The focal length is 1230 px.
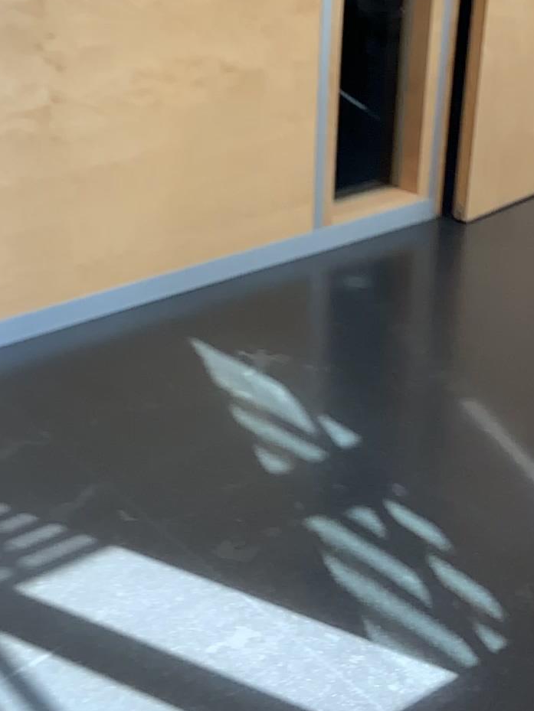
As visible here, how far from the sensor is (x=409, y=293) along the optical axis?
12.6 feet

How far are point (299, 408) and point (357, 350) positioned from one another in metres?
0.38

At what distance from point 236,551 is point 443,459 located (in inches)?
24.6

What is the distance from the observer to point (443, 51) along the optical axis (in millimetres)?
4170

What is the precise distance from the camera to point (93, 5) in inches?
129

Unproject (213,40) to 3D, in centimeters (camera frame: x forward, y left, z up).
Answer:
(361, 16, 94)

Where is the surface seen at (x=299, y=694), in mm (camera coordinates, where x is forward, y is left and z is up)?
(2251, -57, -604)

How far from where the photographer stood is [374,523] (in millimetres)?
2738

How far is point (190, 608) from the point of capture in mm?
2453

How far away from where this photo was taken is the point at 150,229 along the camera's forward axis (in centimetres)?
372

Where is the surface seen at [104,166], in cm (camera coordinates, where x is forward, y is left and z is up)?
(352, 47, 55)

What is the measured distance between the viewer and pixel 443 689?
227 cm

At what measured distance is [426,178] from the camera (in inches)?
172

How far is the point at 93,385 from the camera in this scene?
3261 mm
